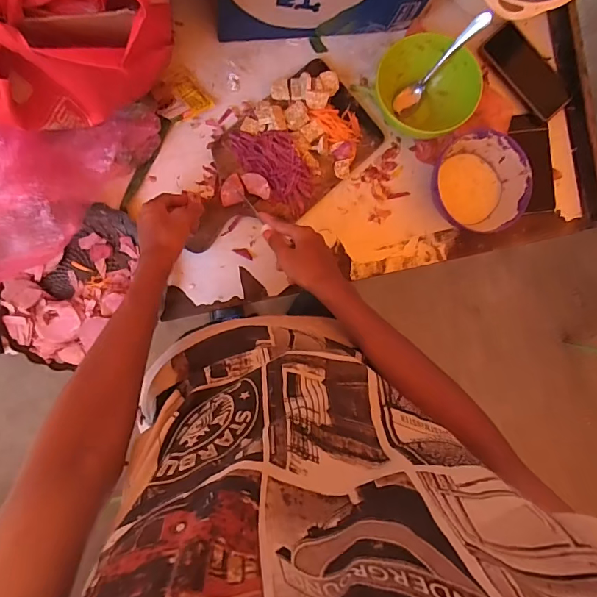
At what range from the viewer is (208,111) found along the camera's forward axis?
64.2cm

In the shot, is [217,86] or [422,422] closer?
[422,422]

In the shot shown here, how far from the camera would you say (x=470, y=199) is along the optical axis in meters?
0.686

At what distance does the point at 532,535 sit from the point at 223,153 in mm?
582

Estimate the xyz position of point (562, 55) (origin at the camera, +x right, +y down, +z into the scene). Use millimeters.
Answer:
(442, -407, 716)

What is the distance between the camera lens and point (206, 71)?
0.645 meters

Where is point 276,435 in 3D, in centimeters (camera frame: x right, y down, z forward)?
(-1.5, 9.0, 28.0)

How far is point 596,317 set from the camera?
5.182 feet

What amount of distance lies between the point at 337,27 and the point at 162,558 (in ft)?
2.285

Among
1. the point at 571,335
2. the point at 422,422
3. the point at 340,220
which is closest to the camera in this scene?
the point at 422,422

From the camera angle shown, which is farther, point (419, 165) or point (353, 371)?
point (419, 165)

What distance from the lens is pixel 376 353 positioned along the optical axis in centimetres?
45.5

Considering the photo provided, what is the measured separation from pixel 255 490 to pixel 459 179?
60.6 cm

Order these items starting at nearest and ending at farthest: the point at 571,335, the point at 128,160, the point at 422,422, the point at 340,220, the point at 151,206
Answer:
the point at 422,422
the point at 151,206
the point at 128,160
the point at 340,220
the point at 571,335

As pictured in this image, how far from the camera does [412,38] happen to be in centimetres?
64.6

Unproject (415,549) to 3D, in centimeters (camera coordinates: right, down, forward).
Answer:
(5.3, 11.3, 19.3)

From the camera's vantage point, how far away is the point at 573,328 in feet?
5.362

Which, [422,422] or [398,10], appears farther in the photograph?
[398,10]

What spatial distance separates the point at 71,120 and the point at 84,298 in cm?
23.4

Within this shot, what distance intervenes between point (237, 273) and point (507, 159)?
17.69 inches

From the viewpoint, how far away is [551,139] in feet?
2.387

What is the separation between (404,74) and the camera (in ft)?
2.202

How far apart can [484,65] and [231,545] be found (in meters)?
0.794
